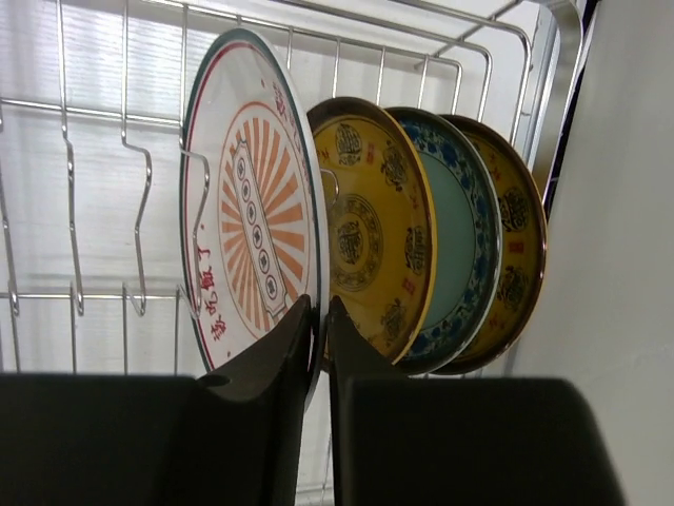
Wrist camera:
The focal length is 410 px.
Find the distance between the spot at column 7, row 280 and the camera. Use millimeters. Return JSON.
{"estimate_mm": 258}
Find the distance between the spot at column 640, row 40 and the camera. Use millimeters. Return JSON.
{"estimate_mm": 335}
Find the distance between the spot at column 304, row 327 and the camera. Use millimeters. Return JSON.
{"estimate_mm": 123}
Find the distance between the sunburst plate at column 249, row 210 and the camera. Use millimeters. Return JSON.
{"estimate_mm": 202}
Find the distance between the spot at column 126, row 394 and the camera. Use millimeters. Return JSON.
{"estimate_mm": 32}
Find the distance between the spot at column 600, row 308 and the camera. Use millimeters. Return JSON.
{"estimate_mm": 364}
